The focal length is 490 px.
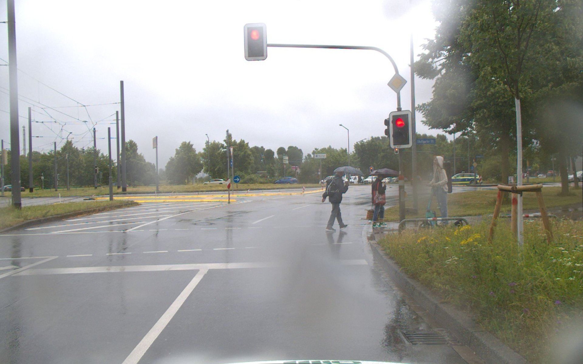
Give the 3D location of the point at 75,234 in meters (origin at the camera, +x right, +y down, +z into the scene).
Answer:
(-5.83, 1.38, 12.95)

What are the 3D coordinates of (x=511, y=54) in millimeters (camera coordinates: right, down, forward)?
(2884, -1595, 6576)

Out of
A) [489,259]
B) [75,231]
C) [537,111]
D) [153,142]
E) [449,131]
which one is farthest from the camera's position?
[153,142]

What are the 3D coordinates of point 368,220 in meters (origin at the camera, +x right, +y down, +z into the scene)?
(2.18, 1.19, 14.85)

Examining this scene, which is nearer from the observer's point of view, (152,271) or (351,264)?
(152,271)

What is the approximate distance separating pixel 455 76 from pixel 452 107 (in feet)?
4.22

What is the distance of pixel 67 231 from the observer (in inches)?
523

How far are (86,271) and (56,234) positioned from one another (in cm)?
601

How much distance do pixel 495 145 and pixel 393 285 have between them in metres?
23.4

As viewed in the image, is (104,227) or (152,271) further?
(104,227)

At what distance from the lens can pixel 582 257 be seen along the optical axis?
16.6 ft

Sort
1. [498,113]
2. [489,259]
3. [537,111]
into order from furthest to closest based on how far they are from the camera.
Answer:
[498,113] → [537,111] → [489,259]

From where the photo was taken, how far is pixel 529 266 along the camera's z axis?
4823 millimetres

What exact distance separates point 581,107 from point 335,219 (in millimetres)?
19520

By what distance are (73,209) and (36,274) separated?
1185cm

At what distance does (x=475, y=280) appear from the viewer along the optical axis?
4.90m

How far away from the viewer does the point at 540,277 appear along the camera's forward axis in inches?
193

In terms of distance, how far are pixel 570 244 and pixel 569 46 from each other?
2.32 metres

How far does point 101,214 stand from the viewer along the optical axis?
731 inches

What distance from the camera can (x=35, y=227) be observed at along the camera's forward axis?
47.4 feet

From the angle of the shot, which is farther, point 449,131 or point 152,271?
point 449,131

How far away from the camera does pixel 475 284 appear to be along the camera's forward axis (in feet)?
16.2

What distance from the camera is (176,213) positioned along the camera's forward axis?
19.4 meters
